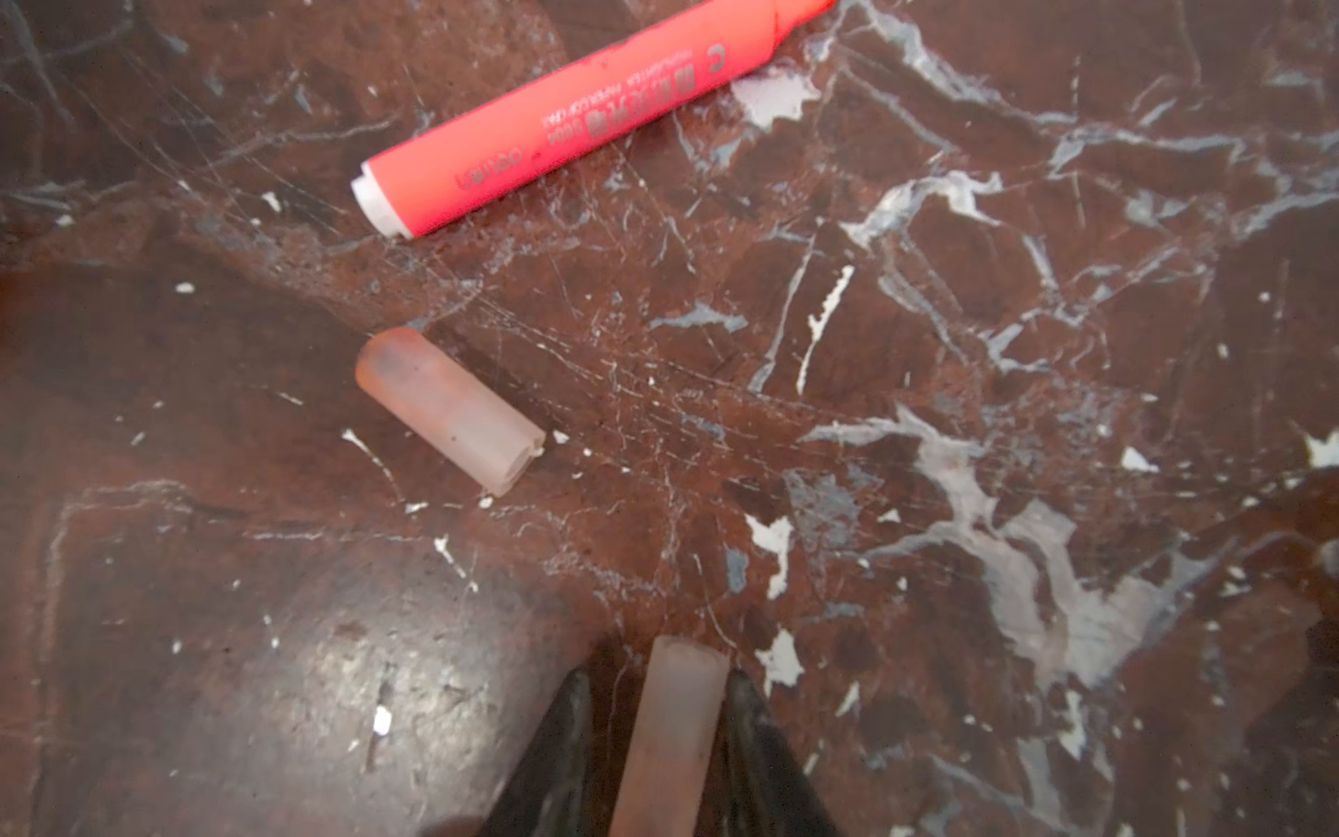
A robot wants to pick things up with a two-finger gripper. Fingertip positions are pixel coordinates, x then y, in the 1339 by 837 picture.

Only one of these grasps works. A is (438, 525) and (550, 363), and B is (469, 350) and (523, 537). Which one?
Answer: A

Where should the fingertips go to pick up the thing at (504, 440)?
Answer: [[400, 491], [515, 338]]

